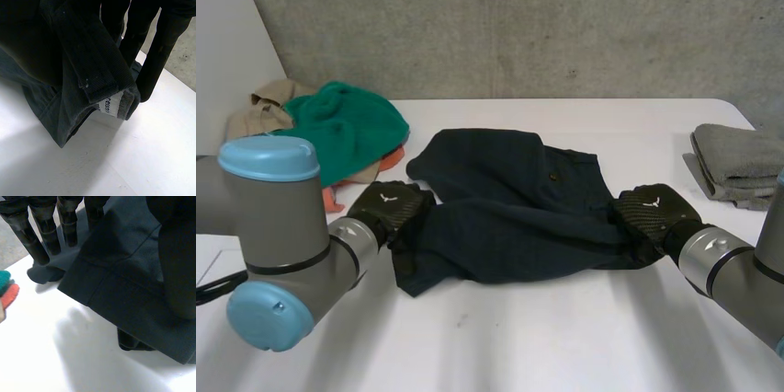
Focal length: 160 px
Can you tell how much farther the camera is from the spot at pixel [168, 138] than from the spot at pixel [51, 157]?
Answer:
0.111 m
Estimate depth: the spot at pixel [142, 131].
Answer:
0.256 m
Find the distance between the spot at pixel [170, 65] and the camera.
Answer:
0.643 m
depth of the spot at pixel [146, 165]
Answer:
0.214 m
How far into the scene is the spot at pixel [18, 140], counting from the camera?
Answer:
0.162 m
Please report the distance between the lens and the spot at pixel [180, 80].
Answer:
0.637 m
